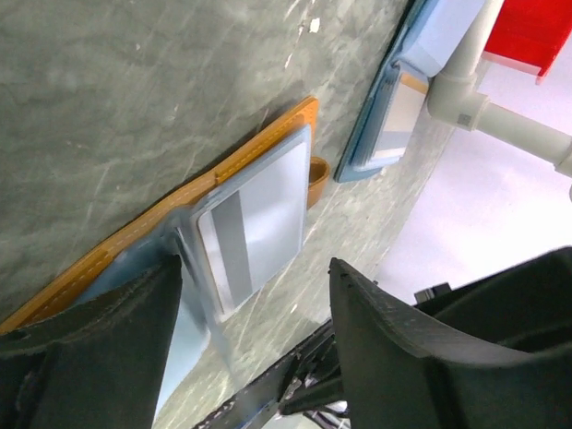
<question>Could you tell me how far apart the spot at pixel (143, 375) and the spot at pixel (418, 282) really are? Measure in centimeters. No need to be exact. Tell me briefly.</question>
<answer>Around 73 centimetres.</answer>
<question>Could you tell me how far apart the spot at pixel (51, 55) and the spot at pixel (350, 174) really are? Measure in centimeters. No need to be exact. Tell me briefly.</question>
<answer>Around 21 centimetres.</answer>
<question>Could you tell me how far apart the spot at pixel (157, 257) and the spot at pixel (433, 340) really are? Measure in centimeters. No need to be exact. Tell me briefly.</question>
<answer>Around 9 centimetres.</answer>
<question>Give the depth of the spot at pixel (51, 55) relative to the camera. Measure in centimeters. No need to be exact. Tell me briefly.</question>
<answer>8 centimetres.</answer>
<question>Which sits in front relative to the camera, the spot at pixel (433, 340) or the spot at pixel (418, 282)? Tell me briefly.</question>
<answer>the spot at pixel (433, 340)</answer>
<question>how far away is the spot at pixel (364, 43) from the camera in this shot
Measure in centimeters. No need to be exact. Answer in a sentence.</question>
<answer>The depth is 20 centimetres.</answer>
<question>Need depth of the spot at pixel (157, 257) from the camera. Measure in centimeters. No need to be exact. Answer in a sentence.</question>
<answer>It's 14 centimetres away.</answer>
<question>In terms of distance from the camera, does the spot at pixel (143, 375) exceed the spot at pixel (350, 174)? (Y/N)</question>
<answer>N</answer>
